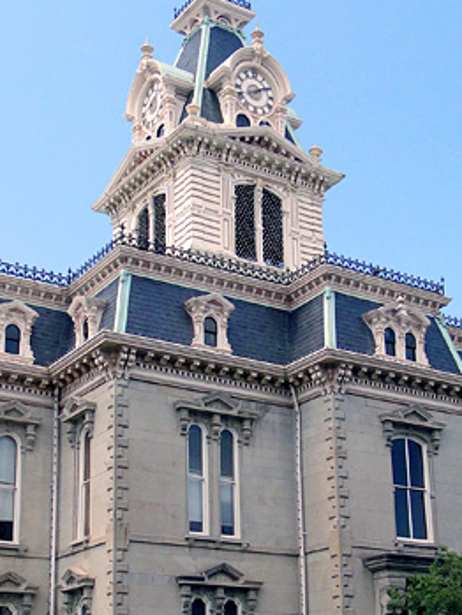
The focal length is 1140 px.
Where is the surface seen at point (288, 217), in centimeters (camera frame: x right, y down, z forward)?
(238, -369, 4799)

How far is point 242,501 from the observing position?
1444 inches

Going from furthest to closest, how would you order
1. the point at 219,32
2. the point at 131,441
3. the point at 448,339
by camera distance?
1. the point at 219,32
2. the point at 448,339
3. the point at 131,441

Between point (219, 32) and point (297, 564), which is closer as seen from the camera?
point (297, 564)

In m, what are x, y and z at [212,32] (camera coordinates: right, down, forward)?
(-0.82, -12.27, 52.83)

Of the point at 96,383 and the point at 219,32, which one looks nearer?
the point at 96,383

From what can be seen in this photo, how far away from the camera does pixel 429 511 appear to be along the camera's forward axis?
126ft

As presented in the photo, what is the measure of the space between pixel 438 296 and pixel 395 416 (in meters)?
6.15

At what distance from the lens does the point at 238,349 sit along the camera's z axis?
127 ft

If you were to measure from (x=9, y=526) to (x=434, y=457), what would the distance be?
47.8 feet

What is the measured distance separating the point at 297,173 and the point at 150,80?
7.98 metres

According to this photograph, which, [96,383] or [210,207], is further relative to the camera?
[210,207]

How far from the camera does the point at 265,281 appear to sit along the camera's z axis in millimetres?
40737

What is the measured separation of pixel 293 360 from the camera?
39.6 m

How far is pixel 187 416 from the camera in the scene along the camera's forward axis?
36380 mm

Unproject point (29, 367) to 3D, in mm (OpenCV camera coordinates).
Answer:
(-6646, 1984, 37626)

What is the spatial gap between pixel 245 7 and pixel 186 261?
66.1 ft

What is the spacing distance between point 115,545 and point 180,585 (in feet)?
8.62

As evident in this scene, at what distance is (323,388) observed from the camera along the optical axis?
37.7 metres

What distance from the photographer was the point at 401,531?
123ft

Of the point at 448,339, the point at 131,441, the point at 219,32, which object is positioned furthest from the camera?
the point at 219,32

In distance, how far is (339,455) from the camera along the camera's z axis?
36.5 m

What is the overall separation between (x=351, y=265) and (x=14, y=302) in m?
11.8
